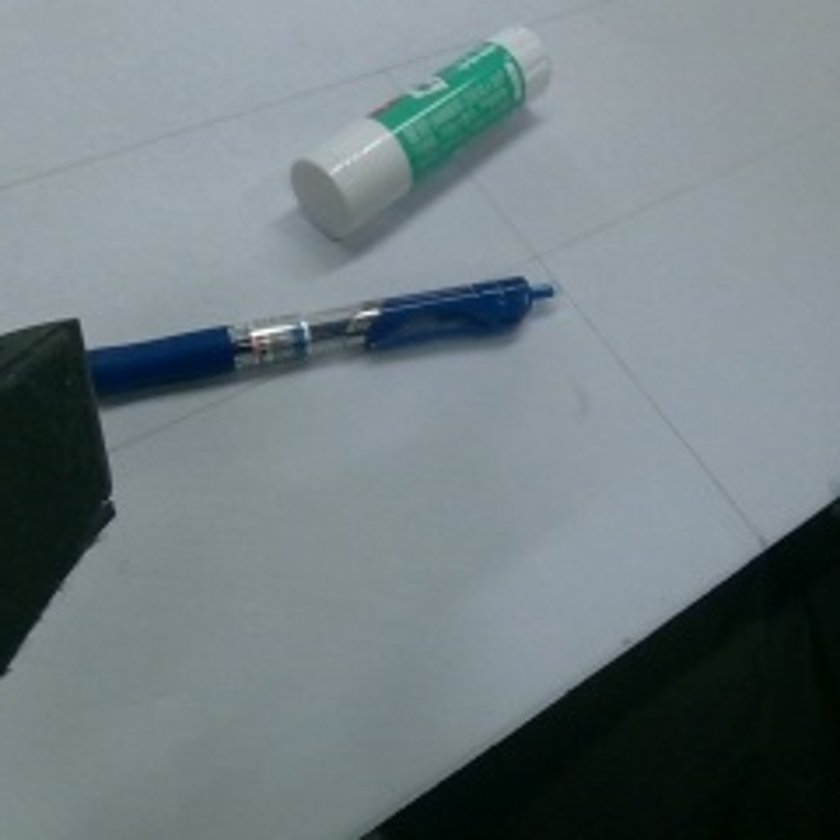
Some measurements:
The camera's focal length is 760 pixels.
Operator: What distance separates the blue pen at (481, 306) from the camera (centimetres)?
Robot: ~21.6 centimeters.
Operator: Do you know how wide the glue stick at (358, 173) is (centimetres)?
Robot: ~2.2 centimeters.
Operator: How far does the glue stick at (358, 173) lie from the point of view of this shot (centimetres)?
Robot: ~21.3 centimeters.
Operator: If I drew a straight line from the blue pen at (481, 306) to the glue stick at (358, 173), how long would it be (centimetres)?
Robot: ~5.1 centimeters.
